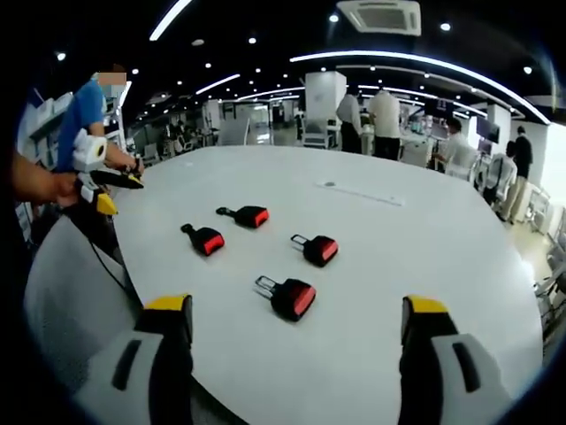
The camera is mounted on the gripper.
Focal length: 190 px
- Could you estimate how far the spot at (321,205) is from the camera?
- About 48.8 centimeters from the camera.
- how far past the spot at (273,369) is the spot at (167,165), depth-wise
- 100.0 centimeters, approximately.
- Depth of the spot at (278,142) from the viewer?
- It's roughly 522.5 centimeters from the lens.
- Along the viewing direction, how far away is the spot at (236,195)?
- The depth is 57.0 centimeters.
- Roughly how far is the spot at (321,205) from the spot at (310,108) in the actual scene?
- It's about 507.6 centimeters.
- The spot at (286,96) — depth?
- That's 544.5 centimeters.
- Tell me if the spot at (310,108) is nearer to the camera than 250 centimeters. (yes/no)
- no
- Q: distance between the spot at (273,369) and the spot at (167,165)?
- approx 146.5 centimeters
